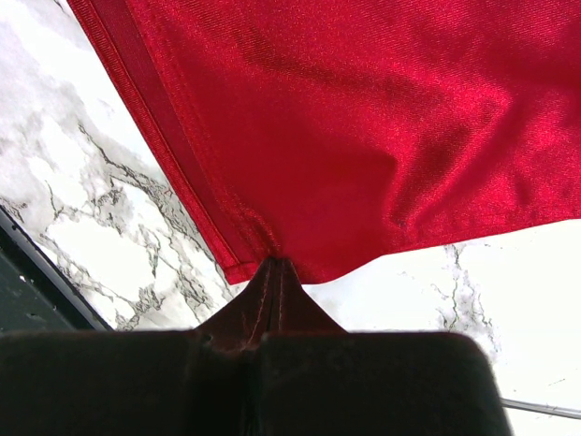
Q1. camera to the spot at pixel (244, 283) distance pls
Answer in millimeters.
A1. approx. 192 mm

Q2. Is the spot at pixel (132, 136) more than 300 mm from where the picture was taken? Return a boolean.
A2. false

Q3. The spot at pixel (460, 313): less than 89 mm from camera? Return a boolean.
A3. false

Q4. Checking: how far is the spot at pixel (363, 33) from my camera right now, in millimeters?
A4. approx. 121 mm

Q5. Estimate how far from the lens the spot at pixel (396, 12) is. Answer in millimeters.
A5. approx. 117 mm

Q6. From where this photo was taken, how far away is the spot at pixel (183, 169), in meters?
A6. approx. 0.154 m

